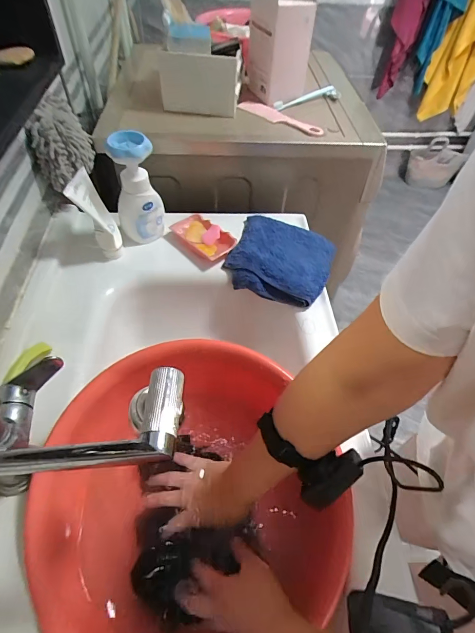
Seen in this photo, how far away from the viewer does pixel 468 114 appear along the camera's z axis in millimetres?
2004

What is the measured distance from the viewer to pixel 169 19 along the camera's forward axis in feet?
2.316

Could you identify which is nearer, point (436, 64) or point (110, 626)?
point (110, 626)

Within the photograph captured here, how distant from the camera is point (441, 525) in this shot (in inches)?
16.92

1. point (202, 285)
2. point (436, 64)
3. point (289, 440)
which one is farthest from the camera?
point (436, 64)

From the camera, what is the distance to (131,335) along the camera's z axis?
679 mm

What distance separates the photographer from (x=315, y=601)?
1.224ft

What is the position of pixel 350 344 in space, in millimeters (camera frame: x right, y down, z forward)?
(99, 24, 313)

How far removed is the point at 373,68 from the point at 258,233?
1.649m

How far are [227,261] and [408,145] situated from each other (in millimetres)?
2052

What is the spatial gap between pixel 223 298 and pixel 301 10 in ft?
1.896

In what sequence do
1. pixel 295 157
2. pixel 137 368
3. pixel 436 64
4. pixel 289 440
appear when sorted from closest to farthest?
pixel 289 440, pixel 137 368, pixel 295 157, pixel 436 64

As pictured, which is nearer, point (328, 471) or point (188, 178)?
point (328, 471)

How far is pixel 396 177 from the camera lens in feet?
7.160

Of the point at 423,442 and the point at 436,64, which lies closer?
the point at 423,442

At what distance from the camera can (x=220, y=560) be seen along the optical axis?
0.431 metres

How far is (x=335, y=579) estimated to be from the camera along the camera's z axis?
384 millimetres

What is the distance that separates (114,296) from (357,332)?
0.468 m

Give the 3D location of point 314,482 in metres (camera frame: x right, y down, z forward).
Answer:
(0.080, 0.173, 0.372)

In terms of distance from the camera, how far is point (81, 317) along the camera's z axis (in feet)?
2.099

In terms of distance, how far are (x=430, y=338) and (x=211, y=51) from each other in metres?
0.716

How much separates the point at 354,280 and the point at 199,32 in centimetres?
129.3

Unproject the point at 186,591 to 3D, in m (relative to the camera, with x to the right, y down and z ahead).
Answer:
(-0.058, 0.315, 0.411)
